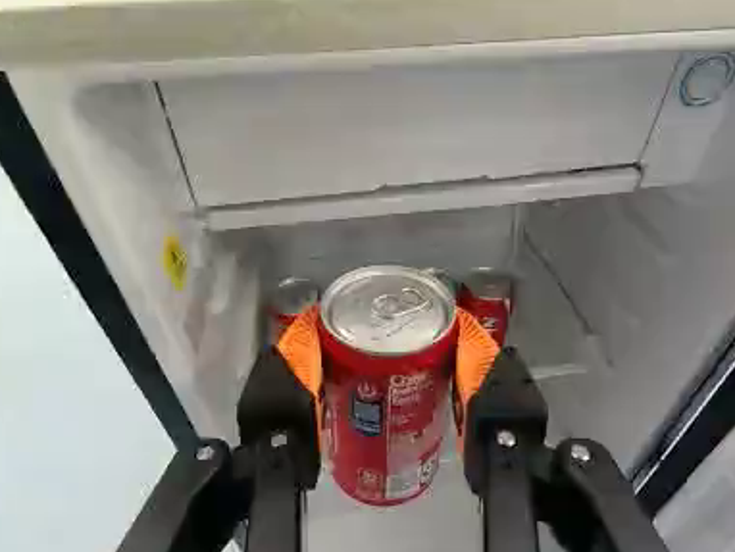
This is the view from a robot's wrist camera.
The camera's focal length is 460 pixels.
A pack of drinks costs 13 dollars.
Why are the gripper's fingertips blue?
The gripper's fingertips are orange, not blue.

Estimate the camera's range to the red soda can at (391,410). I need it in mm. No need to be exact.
180 mm

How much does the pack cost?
The pack costs 13 dollars.

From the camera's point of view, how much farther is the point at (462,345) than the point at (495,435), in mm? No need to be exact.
42 mm

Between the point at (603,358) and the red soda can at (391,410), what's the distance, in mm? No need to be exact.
424 mm

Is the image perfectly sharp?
No, it looks somewhat soft and blurry, especially in the background.

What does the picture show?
A gripper with orange fingertips holds a red soda can in front of an open small fridge with more cans inside.

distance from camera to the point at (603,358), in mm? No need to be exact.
513 mm

